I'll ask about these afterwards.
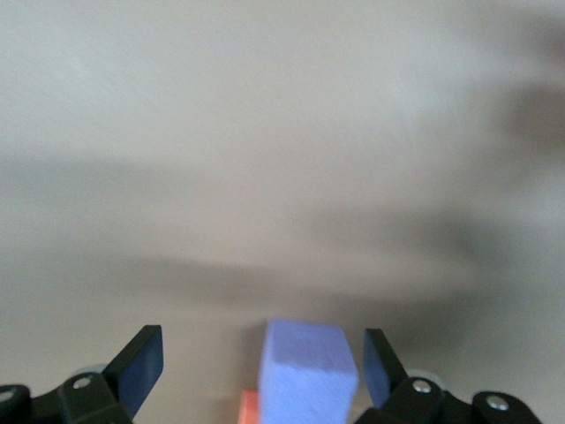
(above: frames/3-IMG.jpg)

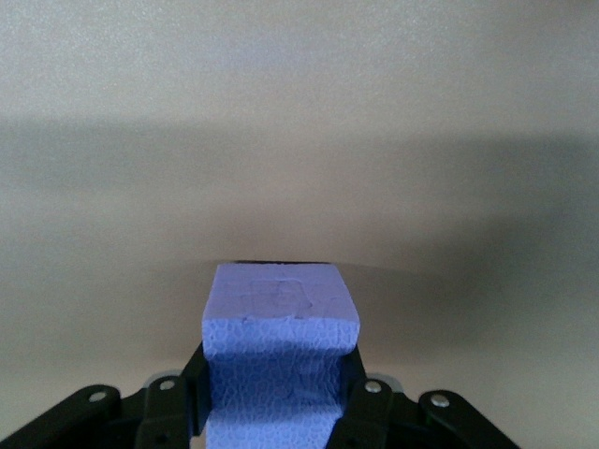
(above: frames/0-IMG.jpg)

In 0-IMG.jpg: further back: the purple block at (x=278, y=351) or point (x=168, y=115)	Point (x=168, y=115)
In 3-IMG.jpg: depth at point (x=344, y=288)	26.6 cm
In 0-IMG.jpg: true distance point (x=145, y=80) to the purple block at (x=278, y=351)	12.7 cm
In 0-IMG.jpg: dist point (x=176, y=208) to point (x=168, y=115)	4.3 cm
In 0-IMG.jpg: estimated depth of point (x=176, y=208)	17.7 cm
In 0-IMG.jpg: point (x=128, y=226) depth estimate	18.0 cm
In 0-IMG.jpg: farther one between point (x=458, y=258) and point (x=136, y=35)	Point (x=458, y=258)
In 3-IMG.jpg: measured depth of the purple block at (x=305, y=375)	21.0 cm
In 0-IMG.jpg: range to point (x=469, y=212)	17.9 cm
